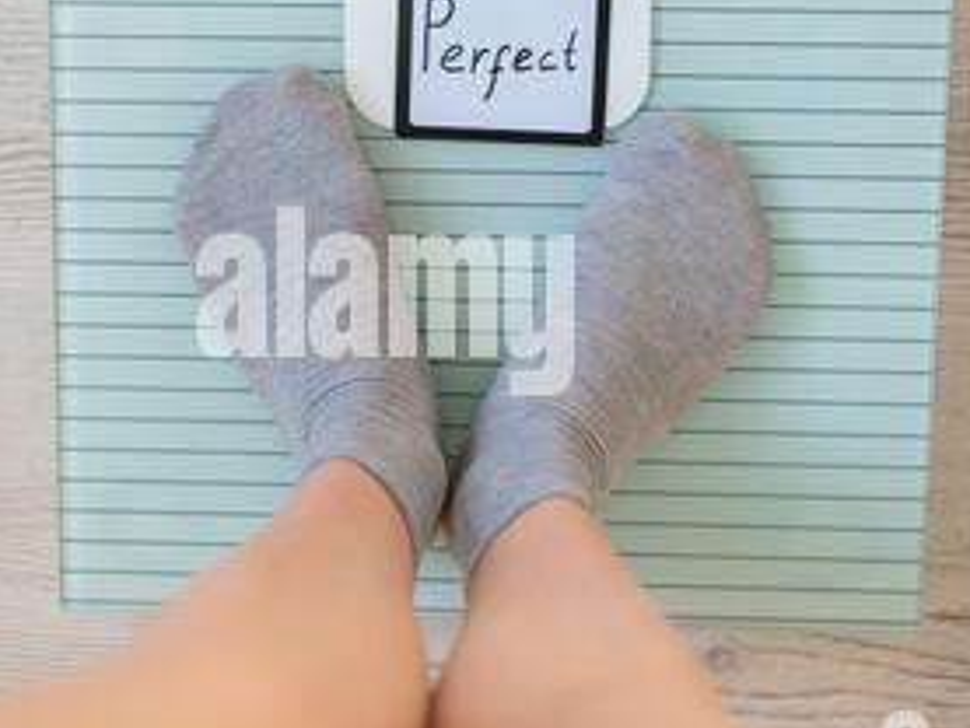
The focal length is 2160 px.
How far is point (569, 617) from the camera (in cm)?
69.3
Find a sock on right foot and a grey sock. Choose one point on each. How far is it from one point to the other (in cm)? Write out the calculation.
Sock on right foot: at (625, 330), depth ~ 82.9 cm
Grey sock: at (334, 197), depth ~ 81.3 cm
Difference across the image ~ 12.2 cm
Depth difference = 82.9 - 81.3 = 1.6 cm
Total distance = sqrt(difference across the image**2 + depth difference**2) = sqrt(12.2**2 + 1.6**2) = 12.3 cm
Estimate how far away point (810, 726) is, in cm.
84.0
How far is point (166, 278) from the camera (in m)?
0.816
